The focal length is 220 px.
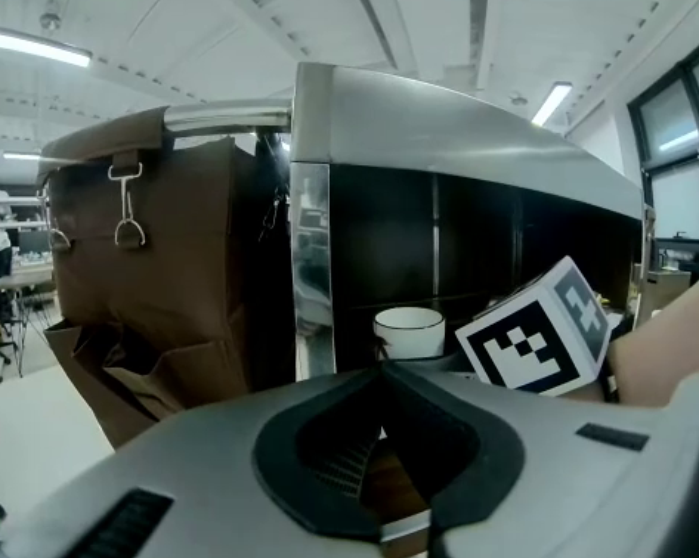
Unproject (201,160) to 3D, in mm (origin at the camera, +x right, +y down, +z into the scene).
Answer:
(-106, -81, 132)

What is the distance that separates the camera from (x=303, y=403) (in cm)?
7.9

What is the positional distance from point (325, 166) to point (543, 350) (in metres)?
0.17

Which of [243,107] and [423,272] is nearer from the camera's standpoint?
[243,107]

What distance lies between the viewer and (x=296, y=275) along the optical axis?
5.69 inches

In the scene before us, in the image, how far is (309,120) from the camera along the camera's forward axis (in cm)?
12.7

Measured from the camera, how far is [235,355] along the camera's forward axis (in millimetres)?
160

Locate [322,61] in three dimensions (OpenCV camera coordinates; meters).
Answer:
(-0.358, -2.323, 1.782)

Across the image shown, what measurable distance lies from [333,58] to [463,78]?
4.955 ft

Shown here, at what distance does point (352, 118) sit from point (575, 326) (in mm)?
192

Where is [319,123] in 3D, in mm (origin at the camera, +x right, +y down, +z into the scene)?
(-22, -103, 129)

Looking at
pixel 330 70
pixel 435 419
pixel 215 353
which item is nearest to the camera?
pixel 435 419

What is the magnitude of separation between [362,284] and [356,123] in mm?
497

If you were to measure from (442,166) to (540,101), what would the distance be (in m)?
3.57

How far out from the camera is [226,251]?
0.15m

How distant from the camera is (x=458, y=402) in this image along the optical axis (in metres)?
0.07

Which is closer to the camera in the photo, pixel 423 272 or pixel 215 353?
pixel 215 353

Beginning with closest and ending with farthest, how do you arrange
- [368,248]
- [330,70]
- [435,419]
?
[435,419] < [330,70] < [368,248]

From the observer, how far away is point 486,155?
0.497ft

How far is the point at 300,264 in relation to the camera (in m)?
0.14

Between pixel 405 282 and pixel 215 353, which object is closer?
pixel 215 353

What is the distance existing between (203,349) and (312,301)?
0.09 metres

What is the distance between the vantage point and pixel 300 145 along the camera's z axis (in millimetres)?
130
